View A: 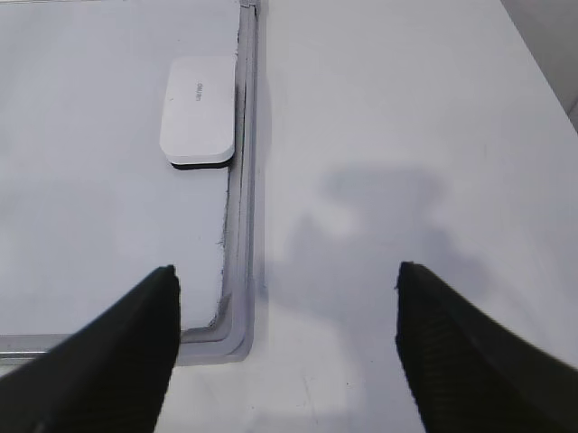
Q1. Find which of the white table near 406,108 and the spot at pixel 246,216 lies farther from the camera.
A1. the white table near 406,108

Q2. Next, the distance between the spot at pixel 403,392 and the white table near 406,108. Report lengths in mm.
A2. approximately 265 mm

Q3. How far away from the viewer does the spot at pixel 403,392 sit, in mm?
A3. approximately 284 mm

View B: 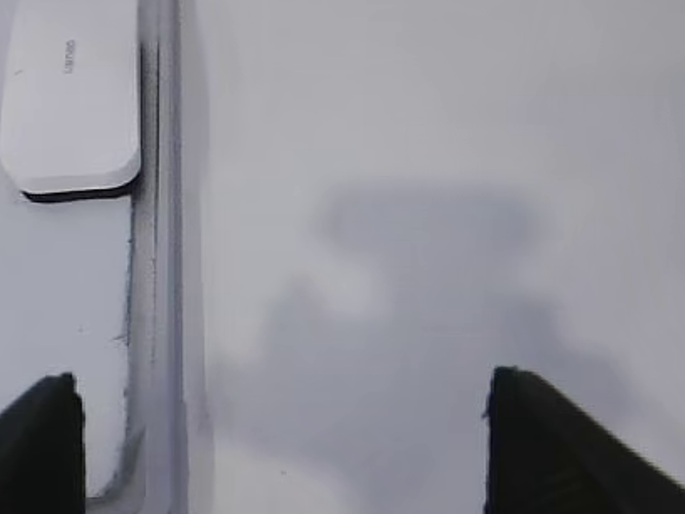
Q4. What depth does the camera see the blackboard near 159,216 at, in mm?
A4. approximately 369 mm

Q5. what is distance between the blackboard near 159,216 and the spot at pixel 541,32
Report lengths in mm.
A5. approximately 245 mm

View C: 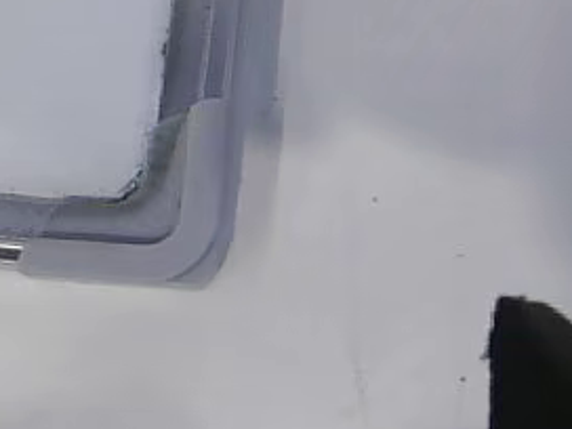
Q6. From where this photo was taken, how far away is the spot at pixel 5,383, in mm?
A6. approximately 262 mm

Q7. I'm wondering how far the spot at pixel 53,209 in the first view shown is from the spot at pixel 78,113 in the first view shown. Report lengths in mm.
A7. approximately 114 mm

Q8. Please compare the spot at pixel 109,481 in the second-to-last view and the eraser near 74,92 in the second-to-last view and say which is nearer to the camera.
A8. the spot at pixel 109,481 in the second-to-last view

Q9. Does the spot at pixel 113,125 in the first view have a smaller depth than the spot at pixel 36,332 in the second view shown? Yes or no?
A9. no

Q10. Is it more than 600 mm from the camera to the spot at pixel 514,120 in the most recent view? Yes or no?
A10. no

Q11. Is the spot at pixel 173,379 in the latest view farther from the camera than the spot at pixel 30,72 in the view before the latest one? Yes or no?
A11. no

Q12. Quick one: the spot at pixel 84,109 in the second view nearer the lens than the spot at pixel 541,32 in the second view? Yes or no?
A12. yes

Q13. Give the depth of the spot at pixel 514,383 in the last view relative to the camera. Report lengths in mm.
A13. approximately 113 mm

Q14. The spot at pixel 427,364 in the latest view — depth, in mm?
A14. approximately 268 mm

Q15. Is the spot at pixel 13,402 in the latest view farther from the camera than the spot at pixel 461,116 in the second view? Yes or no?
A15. no

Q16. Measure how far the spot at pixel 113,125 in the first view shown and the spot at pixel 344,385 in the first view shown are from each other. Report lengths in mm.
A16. approximately 305 mm

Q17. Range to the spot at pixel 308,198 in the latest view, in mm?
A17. approximately 273 mm

